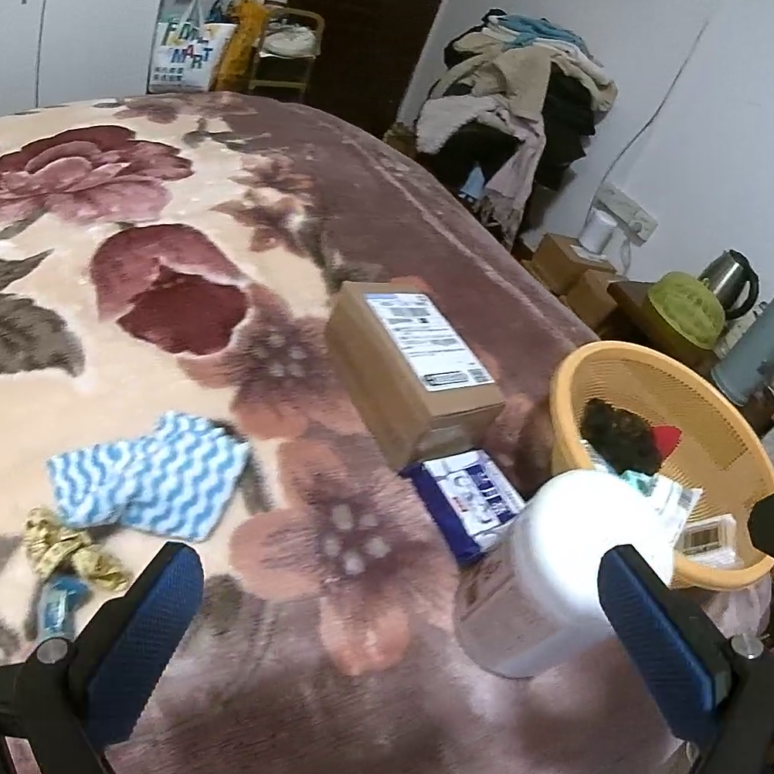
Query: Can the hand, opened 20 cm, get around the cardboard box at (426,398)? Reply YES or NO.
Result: YES
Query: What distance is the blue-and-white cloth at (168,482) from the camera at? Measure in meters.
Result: Approximately 0.292 m
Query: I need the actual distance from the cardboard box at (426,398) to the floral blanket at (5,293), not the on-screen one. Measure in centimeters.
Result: Approximately 47.0 cm
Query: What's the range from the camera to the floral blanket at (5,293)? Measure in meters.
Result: Approximately 0.373 m
